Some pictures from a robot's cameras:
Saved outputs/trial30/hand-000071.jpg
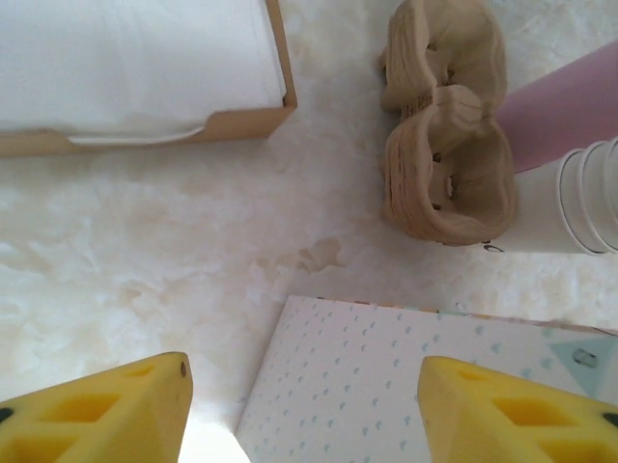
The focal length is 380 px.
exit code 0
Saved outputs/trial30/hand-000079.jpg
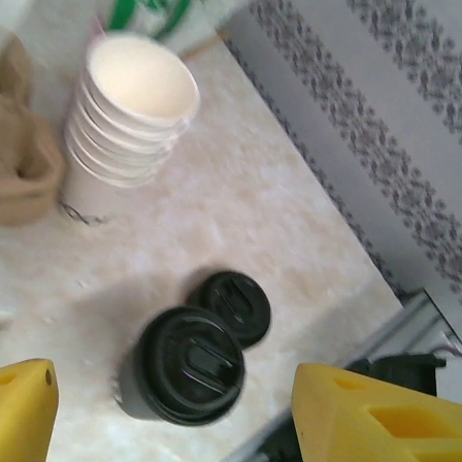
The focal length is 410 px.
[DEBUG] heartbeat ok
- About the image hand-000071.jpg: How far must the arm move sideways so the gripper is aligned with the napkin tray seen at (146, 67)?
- 3.9in to the left.
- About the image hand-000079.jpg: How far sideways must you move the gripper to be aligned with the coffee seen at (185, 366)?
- About 0.3in to the right, I think.
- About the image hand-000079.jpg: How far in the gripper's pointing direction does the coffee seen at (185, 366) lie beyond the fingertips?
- 5.7in or so.
